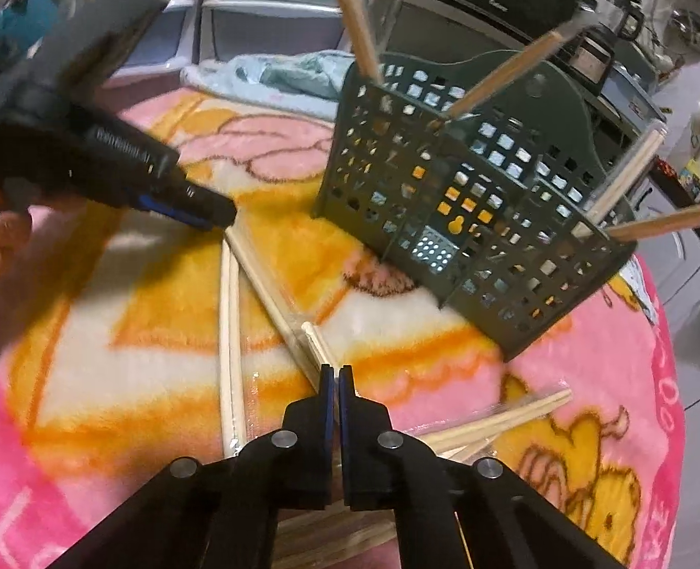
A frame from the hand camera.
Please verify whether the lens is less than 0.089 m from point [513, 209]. Nope
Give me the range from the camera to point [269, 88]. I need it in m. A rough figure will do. Estimated at 0.36 m.
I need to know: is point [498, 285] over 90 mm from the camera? Yep
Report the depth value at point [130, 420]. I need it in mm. 113 mm, roughly.
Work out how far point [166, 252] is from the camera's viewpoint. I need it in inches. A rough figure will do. Approximately 7 in.
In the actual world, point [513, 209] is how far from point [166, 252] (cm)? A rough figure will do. Just about 20 cm.
